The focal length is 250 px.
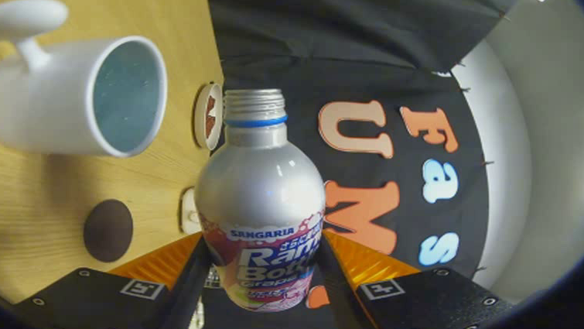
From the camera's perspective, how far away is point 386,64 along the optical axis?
1080 mm

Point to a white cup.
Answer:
[66,93]

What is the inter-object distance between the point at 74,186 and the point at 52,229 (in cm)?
5.8

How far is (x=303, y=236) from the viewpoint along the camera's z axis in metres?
0.114

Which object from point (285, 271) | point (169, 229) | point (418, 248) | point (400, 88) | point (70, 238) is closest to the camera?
point (285, 271)

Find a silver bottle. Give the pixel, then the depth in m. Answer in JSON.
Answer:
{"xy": [261, 197], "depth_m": 0.100}

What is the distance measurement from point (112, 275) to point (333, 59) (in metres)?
1.177

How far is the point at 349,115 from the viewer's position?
1021mm

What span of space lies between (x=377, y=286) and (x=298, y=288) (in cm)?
7.1

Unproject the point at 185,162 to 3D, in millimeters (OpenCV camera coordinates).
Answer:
(-250, -4, 559)

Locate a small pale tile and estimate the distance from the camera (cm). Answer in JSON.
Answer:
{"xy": [188, 210], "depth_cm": 53.3}

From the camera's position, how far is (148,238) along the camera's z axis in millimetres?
369

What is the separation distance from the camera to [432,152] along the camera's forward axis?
1.015 m

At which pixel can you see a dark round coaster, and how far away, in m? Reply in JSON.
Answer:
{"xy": [107, 230], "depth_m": 0.238}

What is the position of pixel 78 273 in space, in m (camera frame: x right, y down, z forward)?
(-0.082, 0.054, 0.065)

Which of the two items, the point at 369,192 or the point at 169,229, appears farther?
the point at 369,192

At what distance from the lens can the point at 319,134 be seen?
0.982 m

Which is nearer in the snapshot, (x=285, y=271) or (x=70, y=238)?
(x=285, y=271)

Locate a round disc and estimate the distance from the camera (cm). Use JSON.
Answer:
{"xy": [208, 116], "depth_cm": 62.6}

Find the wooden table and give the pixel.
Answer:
(11, 213)

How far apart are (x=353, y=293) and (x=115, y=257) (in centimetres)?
31.0

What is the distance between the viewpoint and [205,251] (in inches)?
5.10

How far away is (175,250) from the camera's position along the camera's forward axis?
0.378 feet
